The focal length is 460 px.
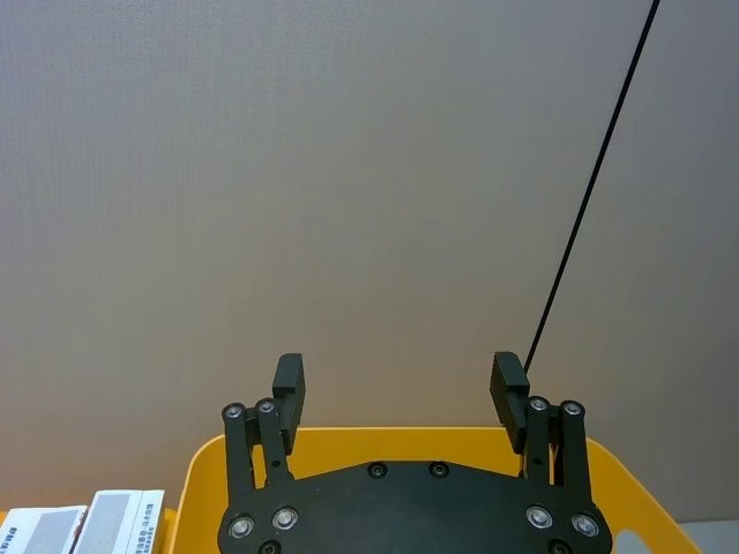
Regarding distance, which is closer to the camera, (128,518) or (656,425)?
(128,518)

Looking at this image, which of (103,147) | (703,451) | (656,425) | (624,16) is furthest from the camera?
(703,451)

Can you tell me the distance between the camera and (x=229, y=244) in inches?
9.70

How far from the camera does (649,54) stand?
246 mm

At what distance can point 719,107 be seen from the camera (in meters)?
0.267

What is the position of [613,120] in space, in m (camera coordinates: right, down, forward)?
(0.139, -0.090, 0.258)

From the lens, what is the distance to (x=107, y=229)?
0.755ft

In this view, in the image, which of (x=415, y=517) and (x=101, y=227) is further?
(x=101, y=227)

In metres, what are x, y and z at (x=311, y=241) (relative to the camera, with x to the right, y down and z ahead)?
(-0.034, -0.020, 0.255)

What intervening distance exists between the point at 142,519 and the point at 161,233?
15.1 centimetres

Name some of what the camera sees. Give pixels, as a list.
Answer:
- black cable [580,216]

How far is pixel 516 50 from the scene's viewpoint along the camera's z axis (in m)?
0.232

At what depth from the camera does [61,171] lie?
0.215m

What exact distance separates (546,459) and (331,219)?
0.165m

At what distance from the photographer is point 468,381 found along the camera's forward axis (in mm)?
321

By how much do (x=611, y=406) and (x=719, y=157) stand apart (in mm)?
197

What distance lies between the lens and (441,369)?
0.312 metres

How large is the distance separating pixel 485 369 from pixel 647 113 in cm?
18.9
